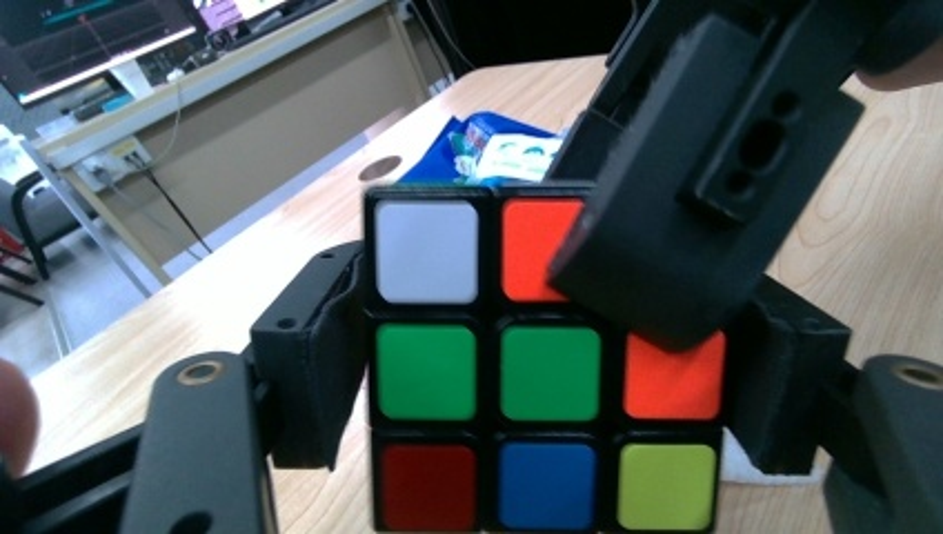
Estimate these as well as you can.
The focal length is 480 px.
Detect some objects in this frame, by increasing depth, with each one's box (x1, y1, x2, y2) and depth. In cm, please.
1. office desk: [33, 58, 943, 532], 21.3 cm
2. office desk: [36, 0, 427, 283], 146.9 cm
3. black office chair: [0, 174, 80, 280], 276.7 cm

